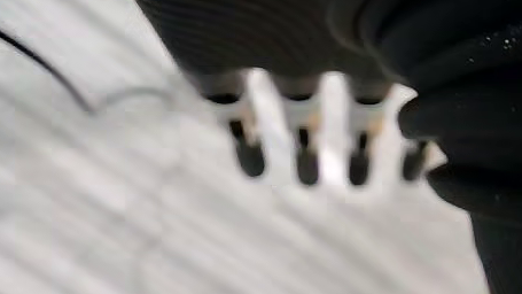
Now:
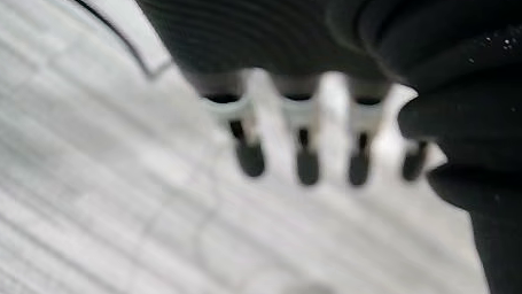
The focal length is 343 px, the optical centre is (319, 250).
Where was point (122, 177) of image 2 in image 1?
[55, 200]
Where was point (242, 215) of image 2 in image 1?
[188, 242]
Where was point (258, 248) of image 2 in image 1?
[204, 277]
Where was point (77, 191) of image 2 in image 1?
[3, 214]
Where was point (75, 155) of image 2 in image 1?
[3, 176]
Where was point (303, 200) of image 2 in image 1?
[254, 227]
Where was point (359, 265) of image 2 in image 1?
out of view
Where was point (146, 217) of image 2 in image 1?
[80, 244]
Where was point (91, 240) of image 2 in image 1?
[16, 268]
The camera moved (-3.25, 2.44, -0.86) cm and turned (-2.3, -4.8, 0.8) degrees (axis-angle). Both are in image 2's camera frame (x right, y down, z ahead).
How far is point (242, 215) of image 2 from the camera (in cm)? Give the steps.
Same point in image 1: (188, 242)
Lens distortion: small
Corrected for the turn = (188, 242) rotated by (2.3, 4.8, -0.8) degrees = (220, 230)
Parallax in x = 220 − 242 = -22 px
Pixels from centre = 220 − 319 = -99 px
Depth = (focal length × move right − pixels from centre × move ahead) ÷ parallax = (343 × (-3.25) − (-99) × (-0.86)) ÷ (-22) = (-1114.75 − 85.14) ÷ (-22) = -1199.89 ÷ (-22) = 54.5 cm
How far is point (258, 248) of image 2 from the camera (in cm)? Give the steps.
Same point in image 1: (204, 277)
Lens distortion: small
Corrected for the turn = (204, 277) rotated by (2.3, 4.8, -0.8) degrees = (236, 264)
Parallax in x = 236 − 258 = -22 px
Pixels from centre = 236 − 319 = -83 px
Depth = (focal length × move right − pixels from centre × move ahead) ÷ parallax = (343 × (-3.25) − (-83) × (-0.86)) ÷ (-22) = (-1114.75 − 71.38) ÷ (-22) = -1186.13 ÷ (-22) = 53.9 cm
